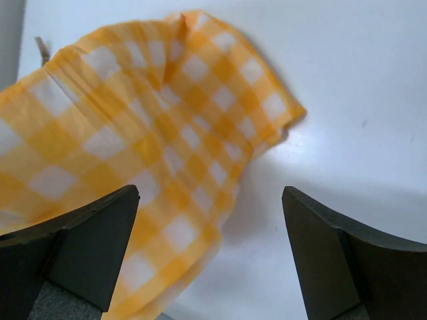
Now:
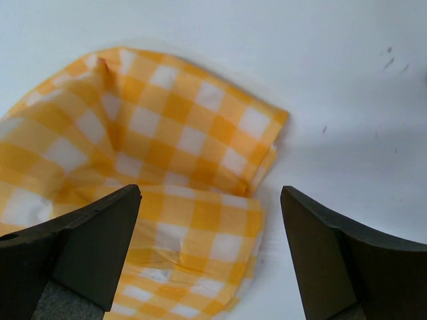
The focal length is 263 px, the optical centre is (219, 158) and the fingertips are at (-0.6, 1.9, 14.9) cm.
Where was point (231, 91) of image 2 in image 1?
[268, 74]
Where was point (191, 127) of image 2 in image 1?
[228, 88]
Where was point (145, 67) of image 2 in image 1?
[213, 29]
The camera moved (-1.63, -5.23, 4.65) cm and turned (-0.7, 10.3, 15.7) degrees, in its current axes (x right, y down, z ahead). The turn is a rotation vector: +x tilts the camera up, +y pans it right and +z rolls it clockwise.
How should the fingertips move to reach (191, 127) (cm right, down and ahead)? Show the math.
In image 1: (228, 88)
Lens distortion: small
With the camera's turn undone = (228, 88) rotated by (0.7, -10.3, -15.7) degrees = (161, 90)
Parallax in y = 90 - 127 = -37 px
Pixels from centre = 90 - 158 = -68 px
Depth = (focal length * move down - pixels from centre * move ahead) / parallax = (263 * (-5.23) - (-68) * 4.65) / (-37) = (-1375.49 - (-316.2)) / (-37) = -1059.29 / (-37) = 28.6 cm
Right of the camera = (x - centre x) * depth / focal length = (191 - 219) * 28.6 / 263 = -3.0 cm
Down from the camera = (y - centre y) * depth / focal length = (127 - 158) * 28.6 / 263 = -3.4 cm
From the fingertips = (right, down, depth) - fingertips = (-3.0, -3.4, 28.6) - (-0.6, 1.9, 14.9) = (-2.4, -5.3, 13.7) cm
Would the fingertips close on that exact spot? no
